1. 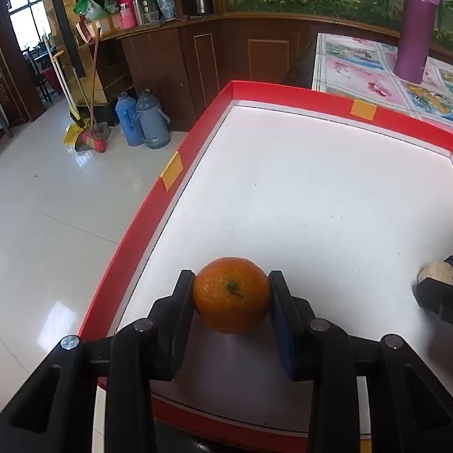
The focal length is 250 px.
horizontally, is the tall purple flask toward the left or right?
Right
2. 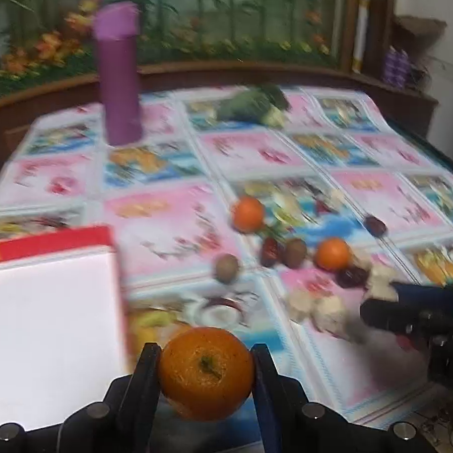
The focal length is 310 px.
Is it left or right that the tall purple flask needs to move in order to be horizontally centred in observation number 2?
Right
